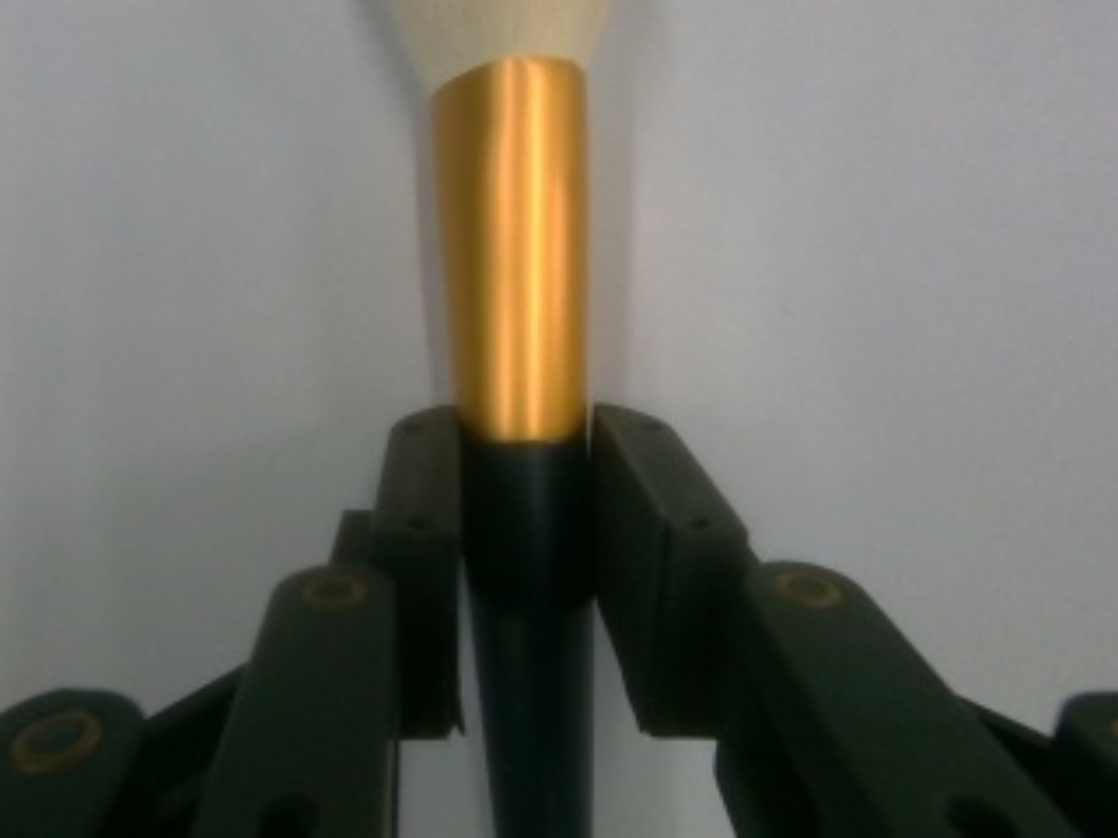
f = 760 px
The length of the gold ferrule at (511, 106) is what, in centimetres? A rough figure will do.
Best guess, 4 centimetres.
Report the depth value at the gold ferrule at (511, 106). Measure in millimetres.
Somewhere near 83 millimetres.
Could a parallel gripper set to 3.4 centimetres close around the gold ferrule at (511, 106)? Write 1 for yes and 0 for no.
1
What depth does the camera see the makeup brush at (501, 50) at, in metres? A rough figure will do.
That's 0.09 metres.
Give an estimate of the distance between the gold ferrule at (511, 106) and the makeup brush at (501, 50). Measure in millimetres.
It's about 8 millimetres.
